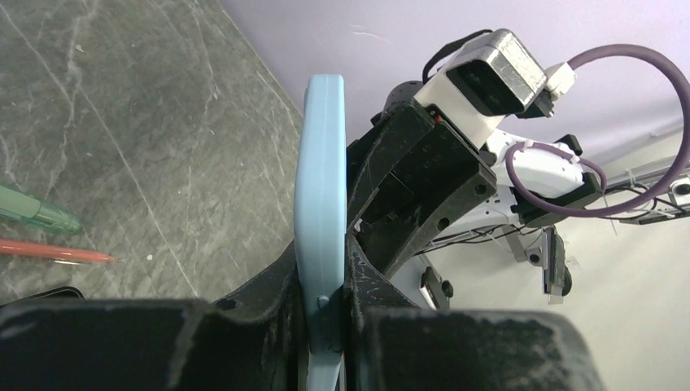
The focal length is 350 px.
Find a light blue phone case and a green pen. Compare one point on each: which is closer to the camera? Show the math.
Light blue phone case: at (320, 187), depth ≈ 8.4 cm
Green pen: at (36, 213), depth ≈ 31.6 cm
Comparison: 8.4 < 31.6
Closer: light blue phone case
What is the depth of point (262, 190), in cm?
59.6
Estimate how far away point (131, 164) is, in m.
0.420
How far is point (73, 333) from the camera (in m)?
0.033
